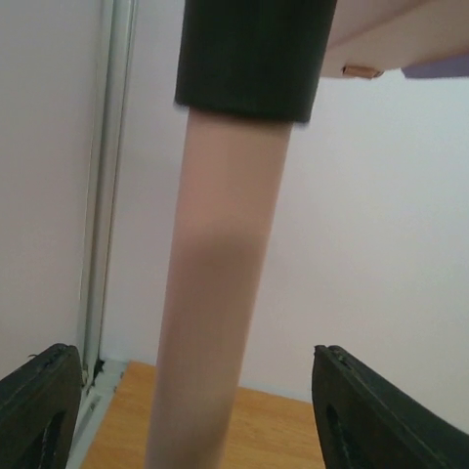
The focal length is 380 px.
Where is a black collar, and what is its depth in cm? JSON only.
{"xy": [250, 58], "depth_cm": 5.6}
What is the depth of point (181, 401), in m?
0.077
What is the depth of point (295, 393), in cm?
56.5
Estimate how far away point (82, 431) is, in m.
0.469
